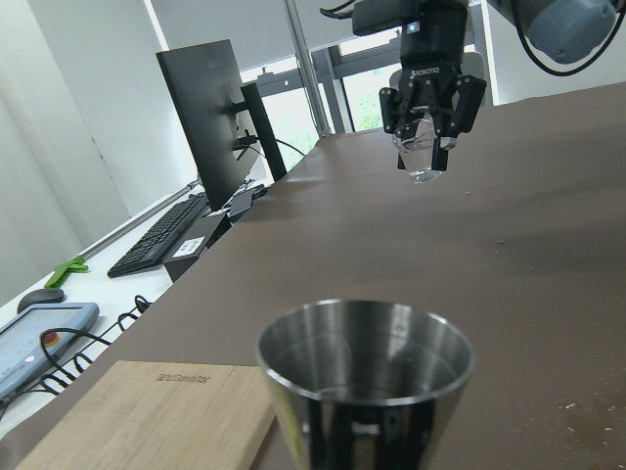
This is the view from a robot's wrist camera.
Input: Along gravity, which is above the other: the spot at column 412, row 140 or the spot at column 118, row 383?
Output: spot at column 412, row 140
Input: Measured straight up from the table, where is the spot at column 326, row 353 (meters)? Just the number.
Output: 0.182
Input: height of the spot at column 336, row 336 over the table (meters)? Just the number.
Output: 0.188
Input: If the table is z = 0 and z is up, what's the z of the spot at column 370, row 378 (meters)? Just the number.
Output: 0.171
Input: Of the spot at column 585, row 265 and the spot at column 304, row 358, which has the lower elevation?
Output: spot at column 585, row 265
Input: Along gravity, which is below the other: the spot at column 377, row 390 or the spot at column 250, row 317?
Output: spot at column 250, row 317
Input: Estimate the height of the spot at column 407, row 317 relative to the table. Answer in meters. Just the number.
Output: 0.191
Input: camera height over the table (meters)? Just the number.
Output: 0.312
